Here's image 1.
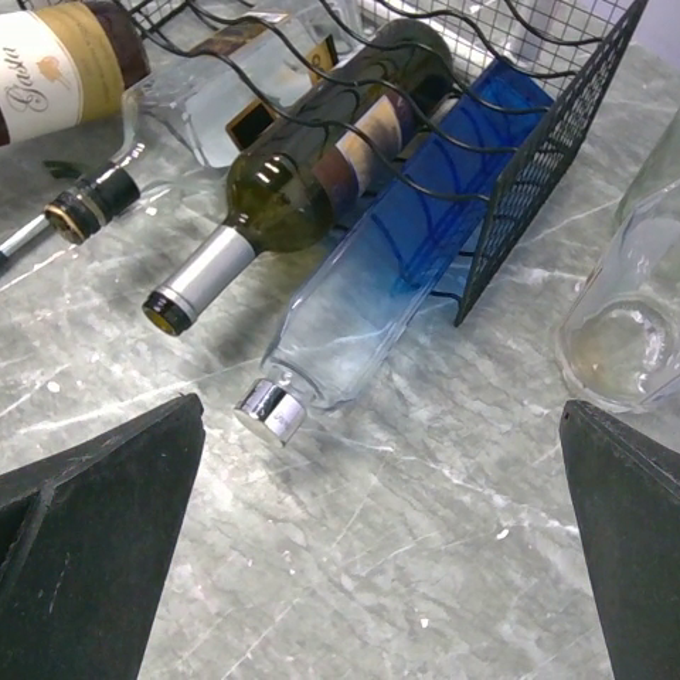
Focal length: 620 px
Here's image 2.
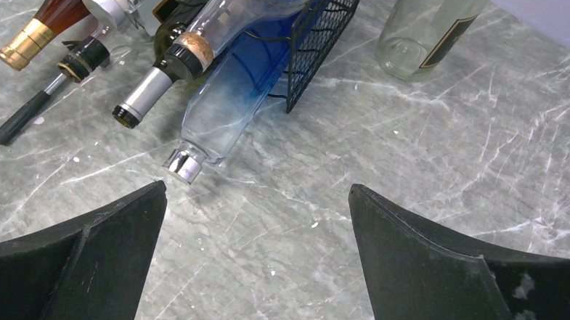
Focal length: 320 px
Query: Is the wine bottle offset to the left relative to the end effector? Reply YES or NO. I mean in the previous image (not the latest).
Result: YES
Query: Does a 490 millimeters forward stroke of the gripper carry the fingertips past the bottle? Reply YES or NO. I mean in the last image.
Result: YES
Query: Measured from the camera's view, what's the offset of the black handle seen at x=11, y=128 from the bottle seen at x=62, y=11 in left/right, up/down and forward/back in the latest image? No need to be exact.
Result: left by 54 millimeters / down by 148 millimeters / back by 13 millimeters
